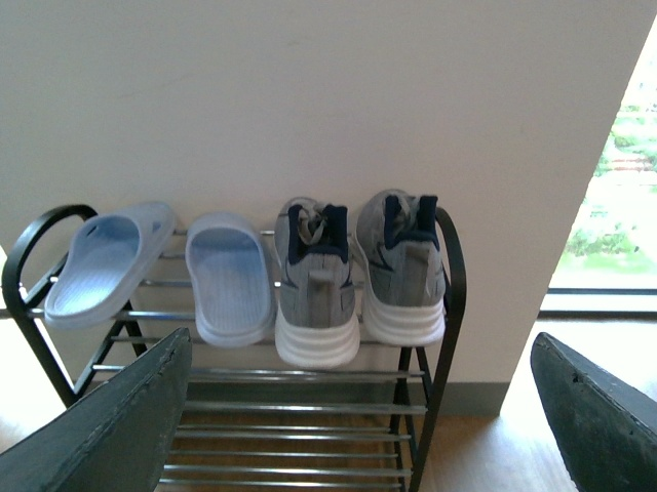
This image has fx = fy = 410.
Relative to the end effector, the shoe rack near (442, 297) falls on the right.
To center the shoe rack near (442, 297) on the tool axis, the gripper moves 10.1cm to the right and 16.6cm down.
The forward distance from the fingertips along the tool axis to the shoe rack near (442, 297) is 24.2cm.
